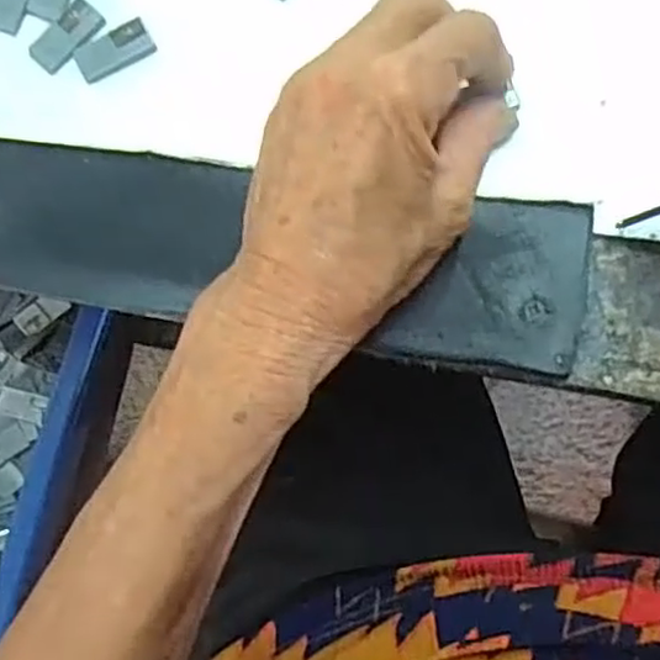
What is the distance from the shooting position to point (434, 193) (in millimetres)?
230

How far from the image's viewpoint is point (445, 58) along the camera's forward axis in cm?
22.0

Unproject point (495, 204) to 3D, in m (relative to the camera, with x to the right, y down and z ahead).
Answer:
(0.054, -0.042, 0.266)

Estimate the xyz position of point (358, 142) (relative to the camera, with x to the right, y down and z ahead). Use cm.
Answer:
(0.8, -5.0, 21.3)

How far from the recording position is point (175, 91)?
0.902 feet

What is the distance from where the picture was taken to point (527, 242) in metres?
0.265

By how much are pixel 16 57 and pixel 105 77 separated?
3.3cm

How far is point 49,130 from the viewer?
27.1cm

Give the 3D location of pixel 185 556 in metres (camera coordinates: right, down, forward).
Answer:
(-0.039, 0.062, 0.224)

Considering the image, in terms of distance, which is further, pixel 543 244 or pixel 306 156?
pixel 543 244

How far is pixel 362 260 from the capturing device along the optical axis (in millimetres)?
219

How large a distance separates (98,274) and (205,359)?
0.059 metres

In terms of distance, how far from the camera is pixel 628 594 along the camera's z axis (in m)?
0.327

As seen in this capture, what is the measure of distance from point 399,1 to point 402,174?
2.30 inches

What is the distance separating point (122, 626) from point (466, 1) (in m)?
0.231

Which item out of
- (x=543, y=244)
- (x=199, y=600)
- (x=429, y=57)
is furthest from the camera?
(x=543, y=244)

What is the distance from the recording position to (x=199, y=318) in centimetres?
23.7

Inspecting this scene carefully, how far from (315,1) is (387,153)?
101 mm

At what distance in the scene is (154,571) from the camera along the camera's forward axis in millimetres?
222

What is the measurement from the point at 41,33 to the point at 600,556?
0.988 ft

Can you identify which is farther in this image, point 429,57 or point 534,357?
point 534,357

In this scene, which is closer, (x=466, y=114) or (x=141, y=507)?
(x=141, y=507)

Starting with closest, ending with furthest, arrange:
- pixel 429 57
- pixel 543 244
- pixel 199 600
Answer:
pixel 429 57 → pixel 199 600 → pixel 543 244
